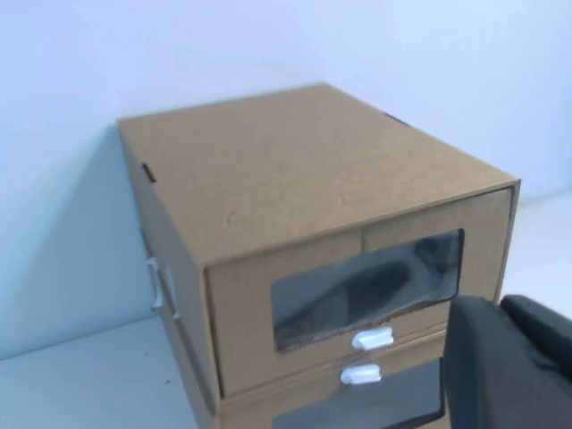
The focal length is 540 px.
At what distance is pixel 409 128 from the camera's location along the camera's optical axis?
0.56 meters

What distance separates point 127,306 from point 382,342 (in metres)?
0.38

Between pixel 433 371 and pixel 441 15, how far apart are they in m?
0.45

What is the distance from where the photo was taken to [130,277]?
0.71m

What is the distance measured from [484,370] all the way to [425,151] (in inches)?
17.62

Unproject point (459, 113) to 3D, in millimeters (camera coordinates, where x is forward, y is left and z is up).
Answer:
(788, -260, 157)

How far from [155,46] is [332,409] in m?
0.42

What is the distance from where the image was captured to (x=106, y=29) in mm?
561

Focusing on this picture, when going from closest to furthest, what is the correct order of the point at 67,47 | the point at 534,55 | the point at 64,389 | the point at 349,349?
the point at 349,349 < the point at 67,47 < the point at 64,389 < the point at 534,55

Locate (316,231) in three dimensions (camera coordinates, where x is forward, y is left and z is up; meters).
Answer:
(0.397, -0.027, -0.008)

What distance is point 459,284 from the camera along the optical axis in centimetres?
49.2

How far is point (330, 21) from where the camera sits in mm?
652

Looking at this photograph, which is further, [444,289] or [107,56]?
[107,56]

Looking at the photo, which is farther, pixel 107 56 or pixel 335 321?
pixel 107 56

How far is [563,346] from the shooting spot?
0.09 m

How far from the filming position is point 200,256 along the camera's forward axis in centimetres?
37.7

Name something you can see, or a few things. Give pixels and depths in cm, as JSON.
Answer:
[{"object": "pale wall", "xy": [267, 45], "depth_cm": 63.5}]

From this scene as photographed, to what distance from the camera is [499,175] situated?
0.46 m
